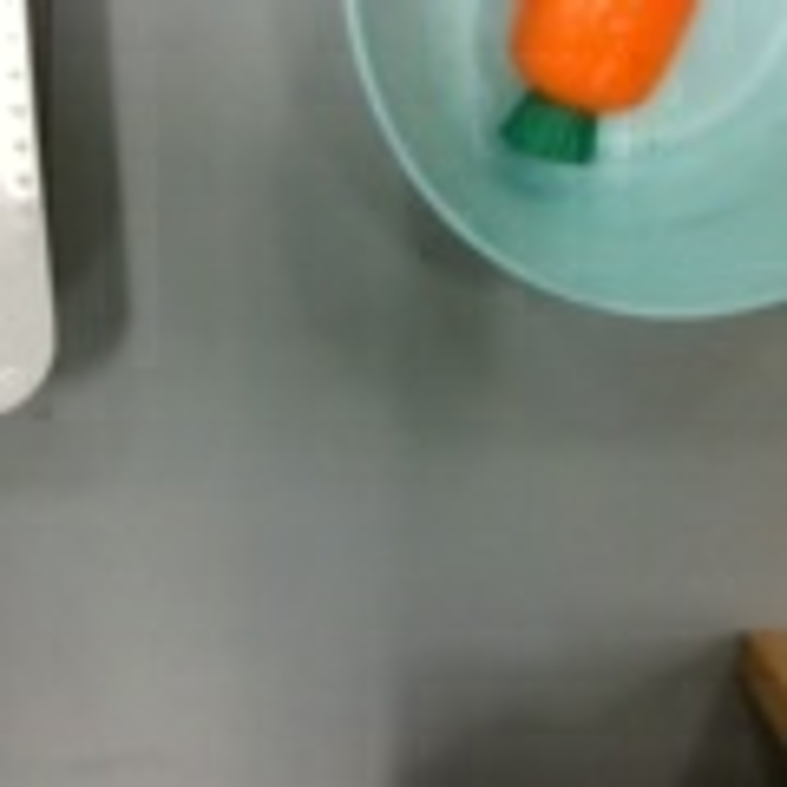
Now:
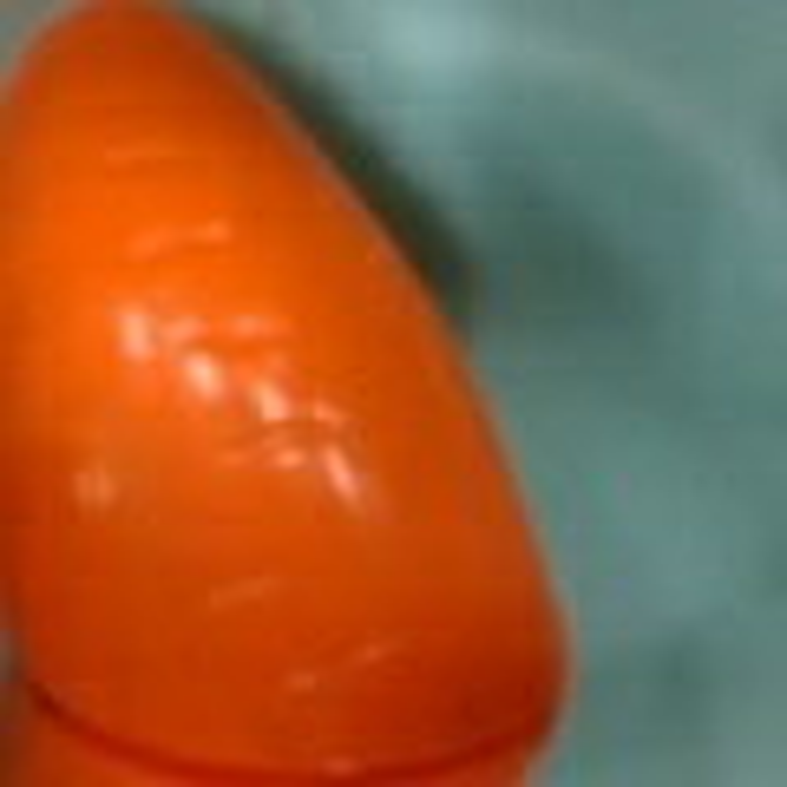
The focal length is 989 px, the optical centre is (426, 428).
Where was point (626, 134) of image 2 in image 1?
out of view
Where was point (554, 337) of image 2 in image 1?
out of view
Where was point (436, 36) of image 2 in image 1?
out of view
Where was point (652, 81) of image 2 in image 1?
out of view
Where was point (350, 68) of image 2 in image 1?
out of view
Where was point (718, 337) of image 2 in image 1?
out of view
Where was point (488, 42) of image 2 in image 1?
out of view
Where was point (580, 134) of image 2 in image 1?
out of view
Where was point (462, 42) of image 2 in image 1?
out of view
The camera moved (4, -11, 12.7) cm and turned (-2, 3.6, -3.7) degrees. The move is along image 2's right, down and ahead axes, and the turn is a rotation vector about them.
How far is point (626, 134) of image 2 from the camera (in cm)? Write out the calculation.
Match in image 1: out of view, so can't triangulate
Depth by eye ≈ 7.5 cm
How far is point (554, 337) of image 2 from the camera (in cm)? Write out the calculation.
Match in image 1: out of view, so can't triangulate
Depth by eye ≈ 8.2 cm
